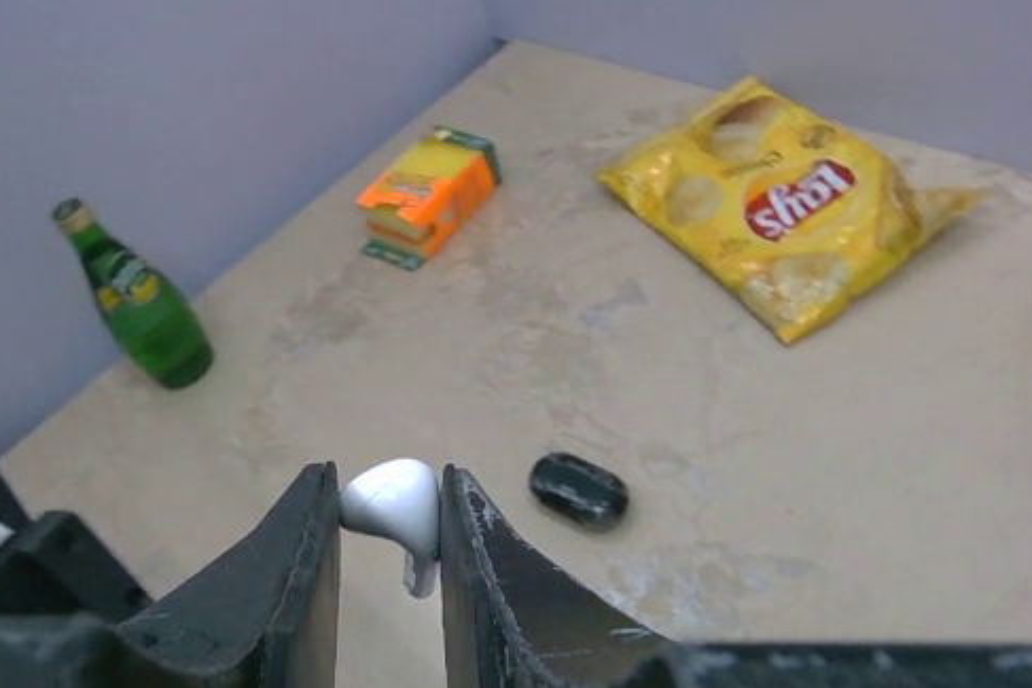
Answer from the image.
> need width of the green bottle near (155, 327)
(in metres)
Around 0.057 metres across.
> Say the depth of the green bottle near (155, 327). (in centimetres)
It's roughly 68.3 centimetres from the lens.
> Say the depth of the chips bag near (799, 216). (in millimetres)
Maybe 611 millimetres.
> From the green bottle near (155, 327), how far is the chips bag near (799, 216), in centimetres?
They're about 50.6 centimetres apart.
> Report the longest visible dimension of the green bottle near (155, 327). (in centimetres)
My estimate is 18.4 centimetres.
